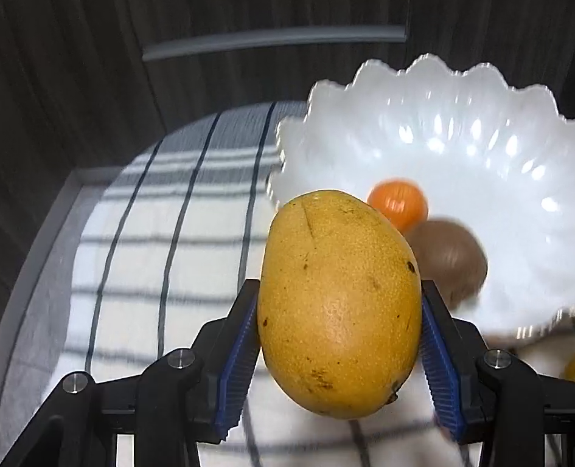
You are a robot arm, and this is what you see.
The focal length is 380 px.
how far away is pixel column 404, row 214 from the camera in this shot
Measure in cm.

25.2 centimeters.

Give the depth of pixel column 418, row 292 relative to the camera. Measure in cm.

10.0 centimeters.

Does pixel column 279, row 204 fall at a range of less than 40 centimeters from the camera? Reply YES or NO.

YES.

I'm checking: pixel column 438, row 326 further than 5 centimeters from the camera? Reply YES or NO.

YES.

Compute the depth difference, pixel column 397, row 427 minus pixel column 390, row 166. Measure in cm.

-12.9 centimeters.

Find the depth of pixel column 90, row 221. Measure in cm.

33.7 centimeters.

